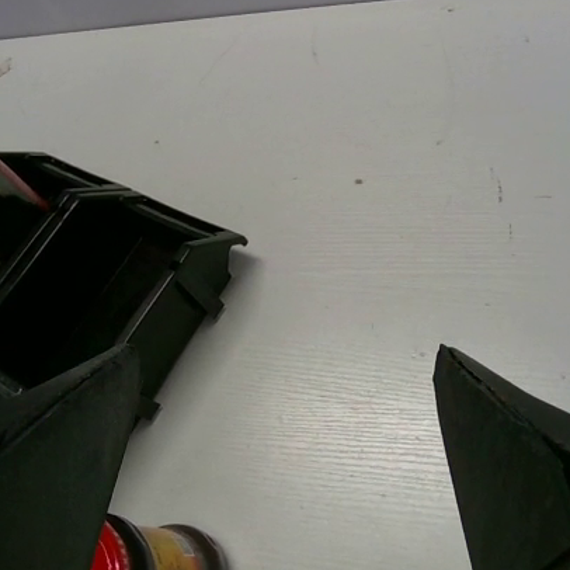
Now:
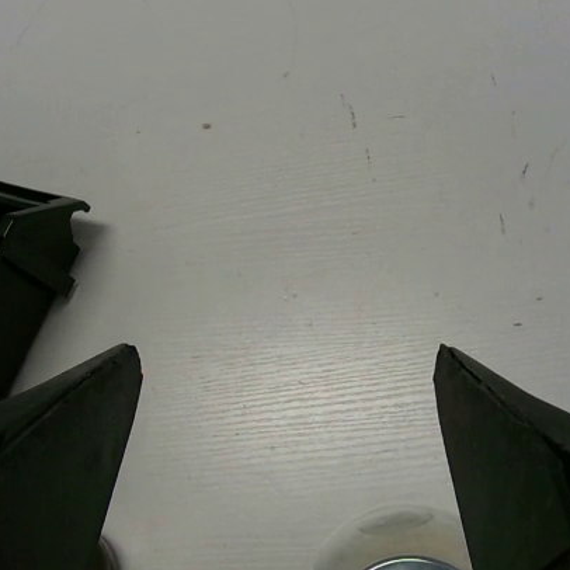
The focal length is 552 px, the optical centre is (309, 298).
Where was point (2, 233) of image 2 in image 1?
[179, 259]
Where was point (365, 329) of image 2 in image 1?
hidden
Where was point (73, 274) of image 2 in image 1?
[223, 299]
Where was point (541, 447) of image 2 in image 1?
on the gripper
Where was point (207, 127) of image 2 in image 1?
[358, 182]
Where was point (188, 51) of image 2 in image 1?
[350, 109]
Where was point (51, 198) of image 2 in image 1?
[217, 230]
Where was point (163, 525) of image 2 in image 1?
[272, 546]
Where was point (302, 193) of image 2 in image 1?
[442, 257]
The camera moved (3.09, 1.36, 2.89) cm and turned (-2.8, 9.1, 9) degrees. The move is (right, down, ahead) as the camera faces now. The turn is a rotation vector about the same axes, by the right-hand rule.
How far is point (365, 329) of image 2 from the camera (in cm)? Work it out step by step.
In image 1: hidden, so can't triangulate
Depth ~ 34.7 cm
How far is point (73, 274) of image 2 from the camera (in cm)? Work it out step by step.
In image 1: (223, 299)
Lens distortion: small
Without the rotation = (223, 299) rotated by (2.8, -9.1, -9) degrees = (130, 293)
Parallax in x = 130 - 73 = 57 px
Pixels from centre = 130 - 309 = -179 px
Depth = (focal length * move right - pixels from centre * move ahead) / parallax = (552 * 3.09 - (-179) * 2.89) / 57 = (1705.68 - (-517.31)) / 57 = 2222.99 / 57 = 39.0 cm
